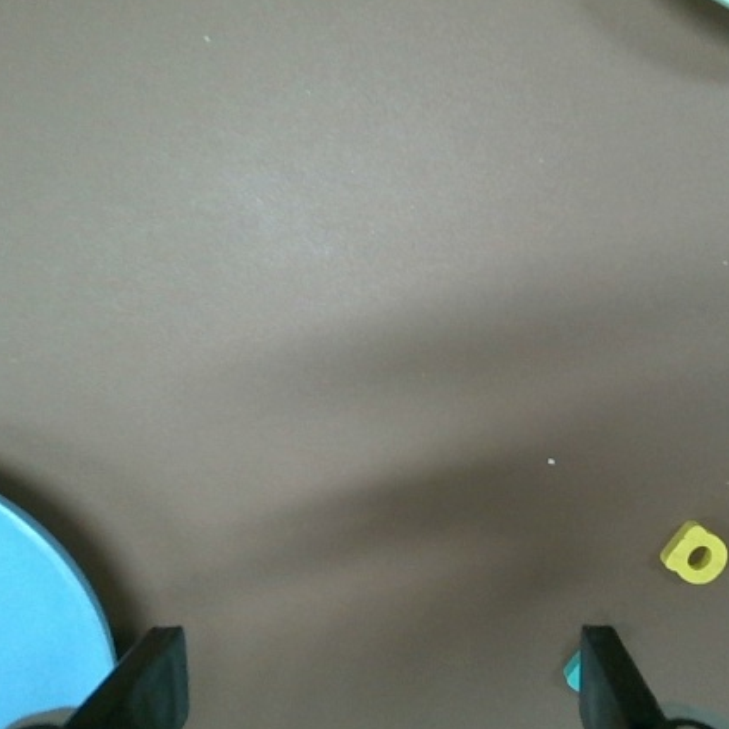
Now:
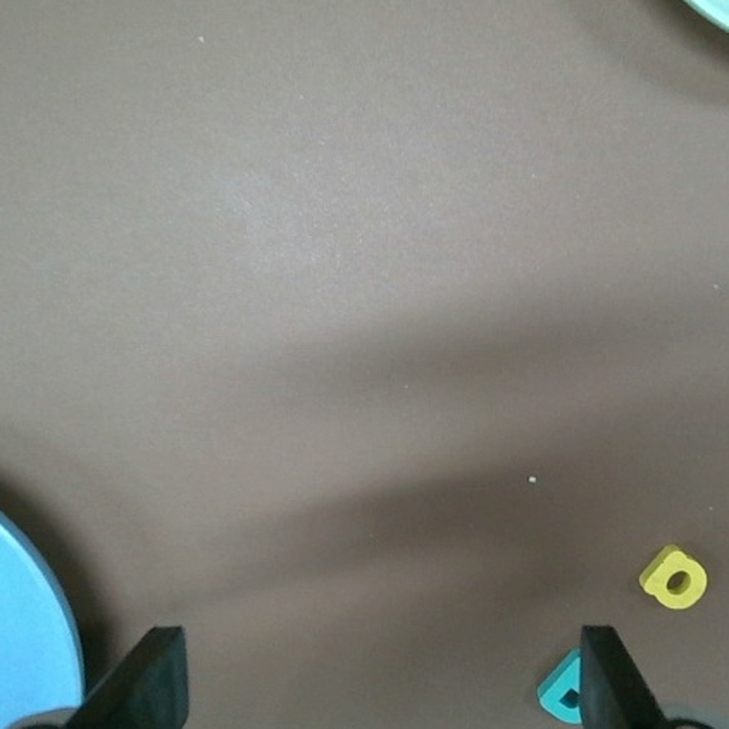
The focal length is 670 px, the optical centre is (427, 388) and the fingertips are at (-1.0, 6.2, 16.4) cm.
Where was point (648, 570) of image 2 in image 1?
[668, 546]
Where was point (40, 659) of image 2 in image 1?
[74, 659]
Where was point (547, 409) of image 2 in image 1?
[561, 392]
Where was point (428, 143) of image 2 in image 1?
[435, 133]
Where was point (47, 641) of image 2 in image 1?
[80, 642]
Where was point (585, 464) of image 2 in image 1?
[600, 445]
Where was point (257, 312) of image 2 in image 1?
[273, 308]
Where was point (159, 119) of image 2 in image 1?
[168, 120]
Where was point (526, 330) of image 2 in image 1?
[539, 314]
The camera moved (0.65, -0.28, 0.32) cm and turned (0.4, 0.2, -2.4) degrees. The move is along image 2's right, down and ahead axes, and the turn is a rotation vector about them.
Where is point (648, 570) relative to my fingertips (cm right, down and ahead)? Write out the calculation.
Match in image 1: (668, 546)
Lens distortion: small, but the shift is too small to rely on once the turn is undone
Depth by eye ≈ 29.6 cm
Right of the camera = (x - centre x) · depth / focal length = (648 - 427) · 29.6 / 670 = 9.8 cm
Down from the camera = (y - centre y) · depth / focal length = (570 - 388) · 29.6 / 670 = 8.0 cm
Offset = (right, down, depth) - fingertips = (9.8, 8.0, 29.6) - (-1.0, 6.2, 16.4) = (10.8, 1.8, 13.2) cm
Between the fingers? no
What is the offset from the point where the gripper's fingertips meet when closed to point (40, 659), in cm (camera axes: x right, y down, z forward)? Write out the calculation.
Match in image 1: (74, 659)
Lens distortion: small
Without the rotation = (74, 659) rotated by (-0.4, -0.2, 2.4) degrees = (59, 650)
Parallax in x = 59 - 40 = 19 px
Pixels from centre = 59 - 427 = -368 px
Depth = (focal length · move right - pixels from centre · move ahead) / parallax = (670 · 0.65 - (-368) · 0.32) / 19 = (435.5 - (-117.76)) / 19 = 553.26 / 19 = 29.1 cm
Right of the camera ≈ -17.0 cm
Down from the camera ≈ 11.9 cm
Offset = (right, down, depth) - fingertips = (-17.0, 11.9, 29.1) - (-1.0, 6.2, 16.4) = (-16.0, 5.7, 12.7) cm
Between the fingers? no
